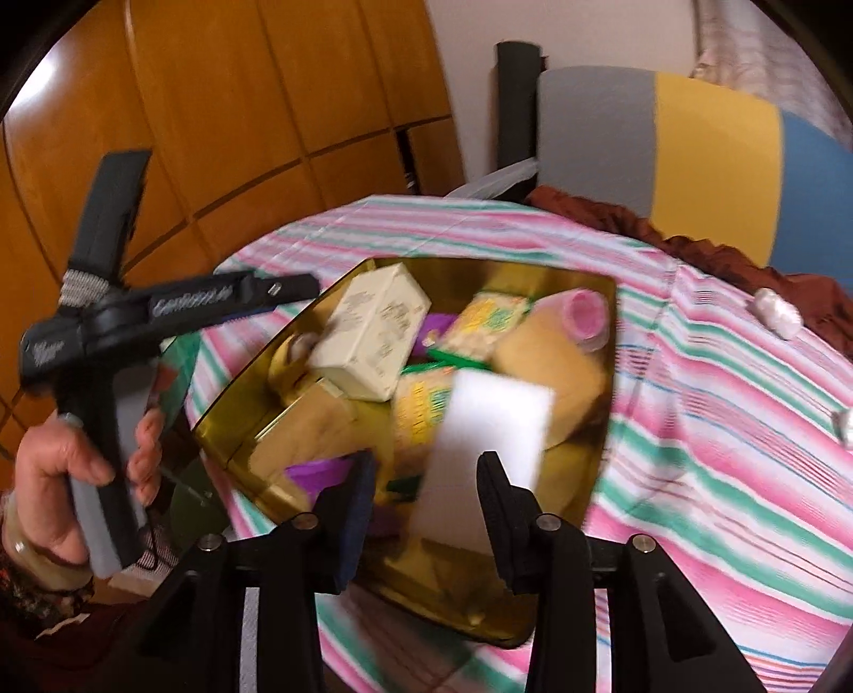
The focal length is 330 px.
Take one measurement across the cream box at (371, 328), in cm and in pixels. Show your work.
True size ~ 7.2 cm
Opposite edges: (334, 309), (412, 349)
Size in the image = sqrt((412 - 334)**2 + (349 - 309)**2) = 88 px
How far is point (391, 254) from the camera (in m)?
0.481
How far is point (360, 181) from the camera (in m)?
0.970
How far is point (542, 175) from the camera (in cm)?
84.5
